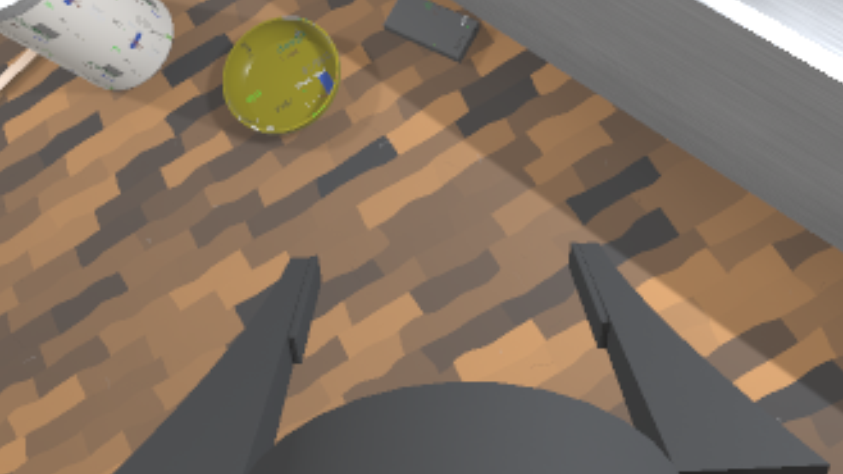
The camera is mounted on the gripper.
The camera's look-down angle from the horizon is 76°.
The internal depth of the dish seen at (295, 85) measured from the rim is 15 mm.
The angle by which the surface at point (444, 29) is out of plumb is 90°.
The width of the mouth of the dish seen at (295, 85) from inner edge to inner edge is 75 mm.
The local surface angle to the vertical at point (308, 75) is 90°.
